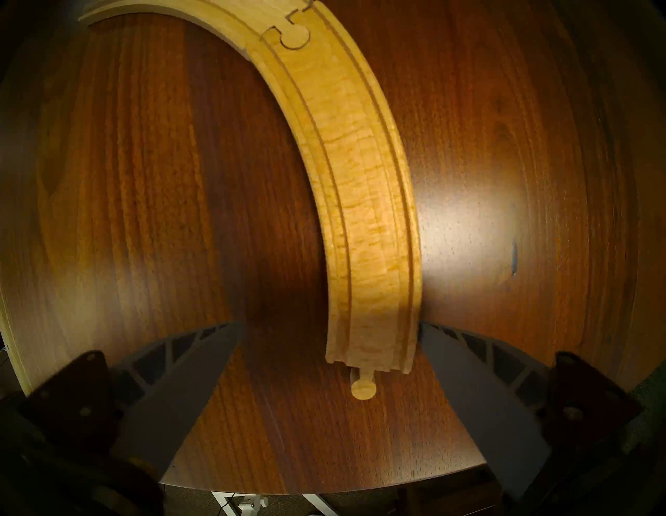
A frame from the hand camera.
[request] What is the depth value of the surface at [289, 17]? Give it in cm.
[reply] about 9.3 centimeters
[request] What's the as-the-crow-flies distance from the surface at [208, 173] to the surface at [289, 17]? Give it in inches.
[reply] about 3.1 inches
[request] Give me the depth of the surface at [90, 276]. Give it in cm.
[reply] about 12.4 centimeters
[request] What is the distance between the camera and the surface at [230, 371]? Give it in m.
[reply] about 0.128 meters
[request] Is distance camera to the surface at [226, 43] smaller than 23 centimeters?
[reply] yep
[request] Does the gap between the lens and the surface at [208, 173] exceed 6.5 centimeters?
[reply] yep
